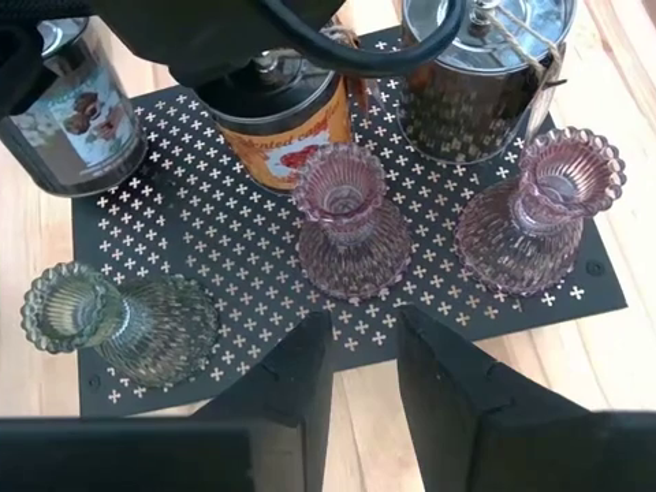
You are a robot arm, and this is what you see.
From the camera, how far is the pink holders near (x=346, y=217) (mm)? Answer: Close to 184 millimetres.
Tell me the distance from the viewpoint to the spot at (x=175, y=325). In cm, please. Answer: It's 24.2 centimetres away.
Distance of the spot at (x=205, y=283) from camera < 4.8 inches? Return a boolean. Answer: false
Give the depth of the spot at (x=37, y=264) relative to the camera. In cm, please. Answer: I'd say 44.6 centimetres.
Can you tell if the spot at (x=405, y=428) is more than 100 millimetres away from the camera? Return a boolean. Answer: true
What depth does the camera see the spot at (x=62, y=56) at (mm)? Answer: Maybe 202 millimetres.
